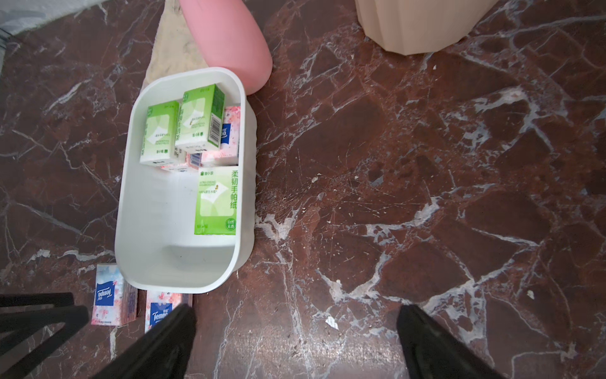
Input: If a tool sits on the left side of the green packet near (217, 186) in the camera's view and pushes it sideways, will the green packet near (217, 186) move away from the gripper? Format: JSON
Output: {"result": "no"}
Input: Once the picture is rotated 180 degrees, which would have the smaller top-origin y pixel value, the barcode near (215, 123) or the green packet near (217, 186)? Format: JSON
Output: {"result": "the green packet"}
